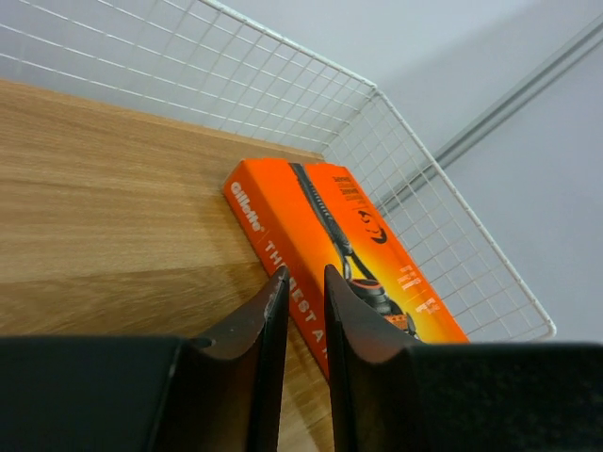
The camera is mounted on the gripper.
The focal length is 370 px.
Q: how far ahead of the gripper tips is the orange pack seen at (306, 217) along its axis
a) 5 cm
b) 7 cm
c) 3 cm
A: a
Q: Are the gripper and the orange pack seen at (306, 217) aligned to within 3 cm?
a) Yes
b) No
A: a
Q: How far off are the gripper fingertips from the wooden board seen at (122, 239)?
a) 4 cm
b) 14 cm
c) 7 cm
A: c
